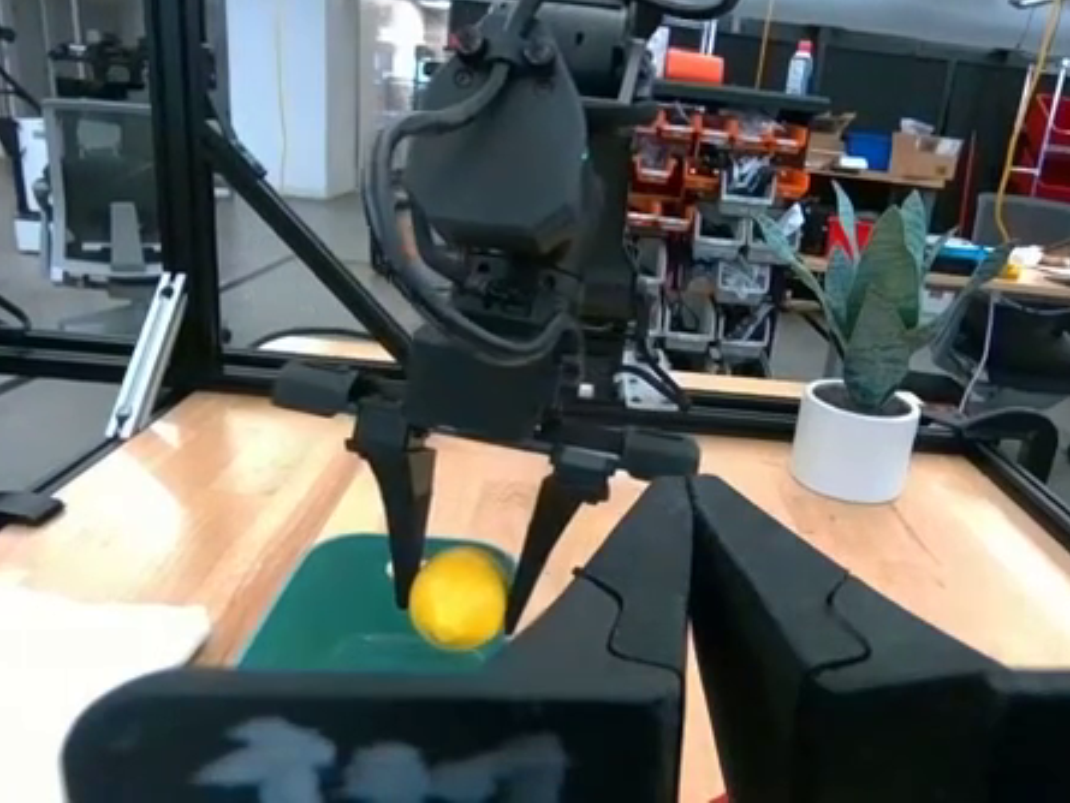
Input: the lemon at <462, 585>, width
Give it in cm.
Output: 4 centimetres.
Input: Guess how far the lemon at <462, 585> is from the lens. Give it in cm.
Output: 33 centimetres.
